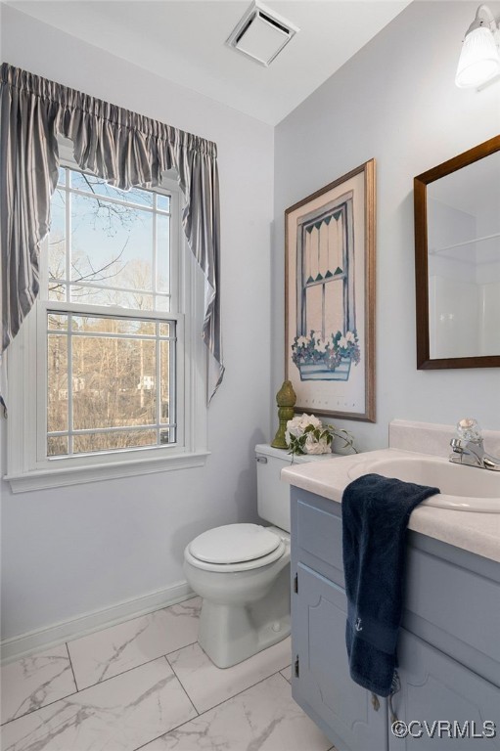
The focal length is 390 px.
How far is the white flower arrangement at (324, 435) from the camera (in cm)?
181.5
